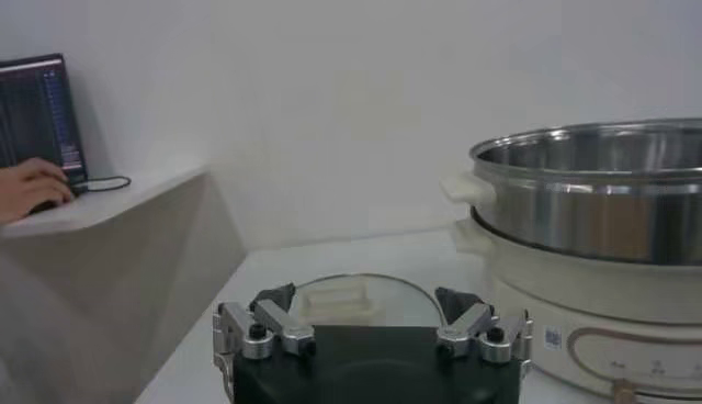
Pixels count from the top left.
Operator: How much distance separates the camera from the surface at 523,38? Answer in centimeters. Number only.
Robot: 66.4
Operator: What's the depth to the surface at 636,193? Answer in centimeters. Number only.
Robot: 26.8
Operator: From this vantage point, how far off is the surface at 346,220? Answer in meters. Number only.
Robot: 0.797
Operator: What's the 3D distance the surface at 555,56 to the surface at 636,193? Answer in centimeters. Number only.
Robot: 51.1
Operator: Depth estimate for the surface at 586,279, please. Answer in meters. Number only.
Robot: 0.311
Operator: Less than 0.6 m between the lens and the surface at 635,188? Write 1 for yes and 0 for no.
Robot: 1
